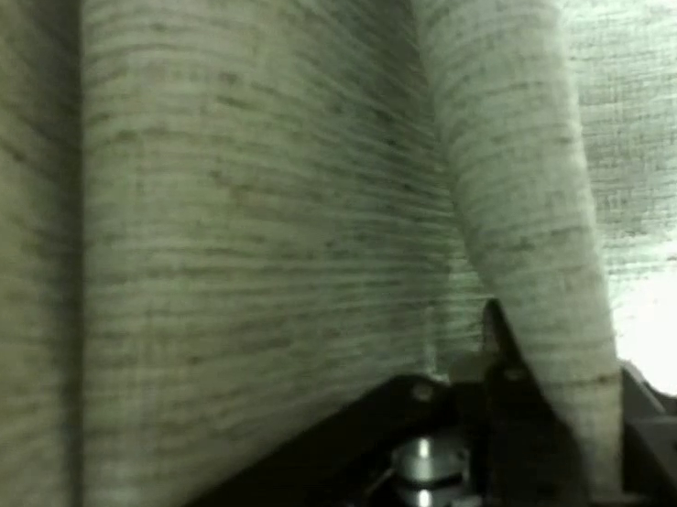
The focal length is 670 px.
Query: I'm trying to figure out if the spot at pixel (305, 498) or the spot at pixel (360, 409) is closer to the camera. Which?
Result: the spot at pixel (305, 498)
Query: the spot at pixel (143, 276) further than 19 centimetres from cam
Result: nope
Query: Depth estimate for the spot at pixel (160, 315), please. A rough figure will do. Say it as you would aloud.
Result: ten centimetres
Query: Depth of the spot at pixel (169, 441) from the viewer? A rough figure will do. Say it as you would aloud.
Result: ten centimetres
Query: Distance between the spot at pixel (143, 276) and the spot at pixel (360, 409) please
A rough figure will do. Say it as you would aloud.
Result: four centimetres
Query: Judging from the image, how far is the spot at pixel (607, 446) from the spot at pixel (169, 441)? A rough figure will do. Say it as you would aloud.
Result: seven centimetres
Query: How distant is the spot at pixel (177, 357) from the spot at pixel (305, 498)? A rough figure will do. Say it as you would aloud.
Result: three centimetres
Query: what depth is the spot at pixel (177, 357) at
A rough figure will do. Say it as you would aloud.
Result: ten centimetres
